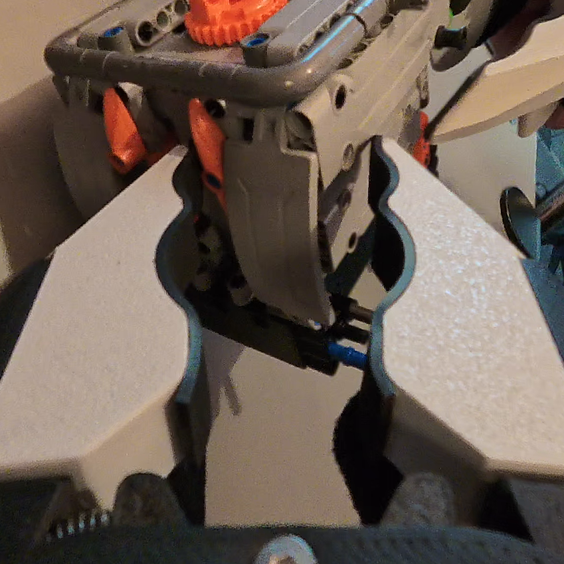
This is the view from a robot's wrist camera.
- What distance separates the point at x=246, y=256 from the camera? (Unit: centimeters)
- 13.6 cm
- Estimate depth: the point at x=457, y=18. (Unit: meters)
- 0.194 m
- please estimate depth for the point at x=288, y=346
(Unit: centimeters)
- 16.2 cm
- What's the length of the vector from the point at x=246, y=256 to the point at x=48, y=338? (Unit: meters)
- 0.063 m
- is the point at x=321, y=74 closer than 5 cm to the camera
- Nope
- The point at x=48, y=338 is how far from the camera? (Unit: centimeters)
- 8.0 cm
